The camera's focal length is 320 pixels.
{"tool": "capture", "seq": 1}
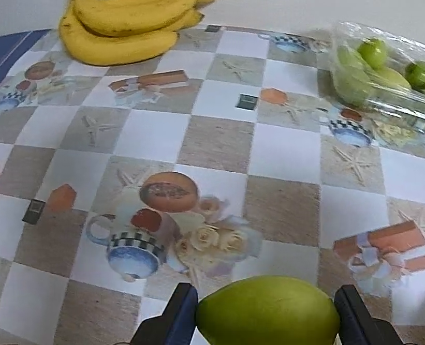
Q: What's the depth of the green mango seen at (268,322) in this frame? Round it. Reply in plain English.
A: Around 10 centimetres.
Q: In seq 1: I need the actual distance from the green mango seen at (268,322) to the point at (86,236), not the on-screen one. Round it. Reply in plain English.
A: I get 20 centimetres.
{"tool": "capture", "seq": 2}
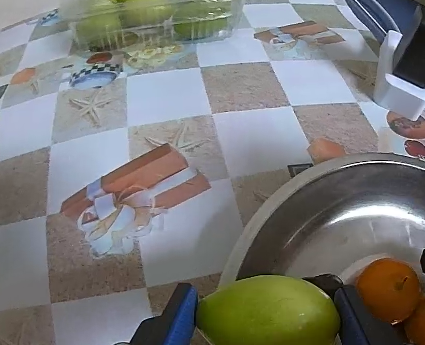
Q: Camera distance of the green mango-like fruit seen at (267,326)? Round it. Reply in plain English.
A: Close to 10 centimetres.
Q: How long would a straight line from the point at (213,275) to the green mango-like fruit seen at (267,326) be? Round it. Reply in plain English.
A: They're about 9 centimetres apart.
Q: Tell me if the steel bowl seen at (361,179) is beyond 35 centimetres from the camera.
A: No
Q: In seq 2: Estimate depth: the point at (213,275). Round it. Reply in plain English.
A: Looks like 18 centimetres.
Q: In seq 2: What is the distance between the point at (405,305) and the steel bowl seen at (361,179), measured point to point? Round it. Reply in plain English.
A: Straight line: 9 centimetres.
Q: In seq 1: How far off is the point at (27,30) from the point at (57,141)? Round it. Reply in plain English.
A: Roughly 33 centimetres.
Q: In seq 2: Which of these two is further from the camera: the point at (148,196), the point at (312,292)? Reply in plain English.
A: The farther one is the point at (148,196).
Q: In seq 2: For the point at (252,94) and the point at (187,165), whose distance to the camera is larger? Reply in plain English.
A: My answer is the point at (252,94).
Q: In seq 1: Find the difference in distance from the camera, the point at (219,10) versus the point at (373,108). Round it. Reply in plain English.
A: The point at (219,10) is 10 centimetres farther back.
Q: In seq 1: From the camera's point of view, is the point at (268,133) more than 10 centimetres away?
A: Yes
